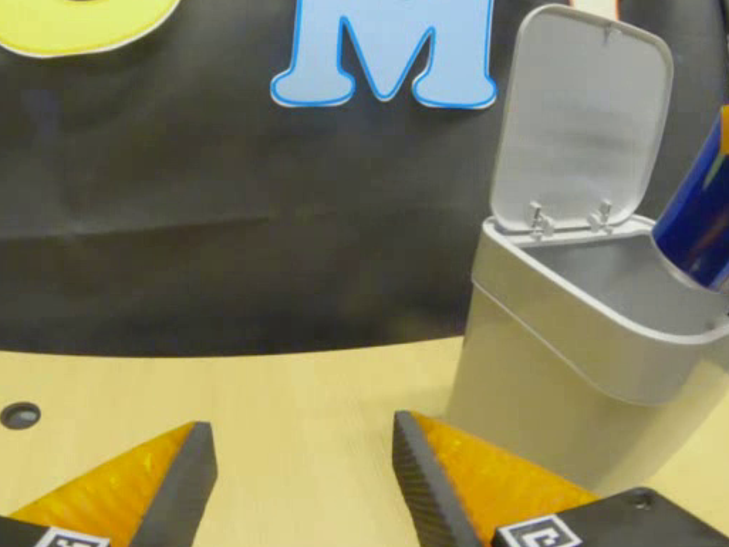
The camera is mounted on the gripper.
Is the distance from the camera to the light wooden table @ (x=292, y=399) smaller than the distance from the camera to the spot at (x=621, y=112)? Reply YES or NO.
NO

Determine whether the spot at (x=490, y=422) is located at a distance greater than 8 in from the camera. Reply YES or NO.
YES

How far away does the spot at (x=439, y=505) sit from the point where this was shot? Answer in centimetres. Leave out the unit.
9.5

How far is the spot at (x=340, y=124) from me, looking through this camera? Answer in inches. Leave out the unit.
21.0

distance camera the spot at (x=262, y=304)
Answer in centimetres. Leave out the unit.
62.2

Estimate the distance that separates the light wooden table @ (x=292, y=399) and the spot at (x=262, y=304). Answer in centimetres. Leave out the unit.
19.1

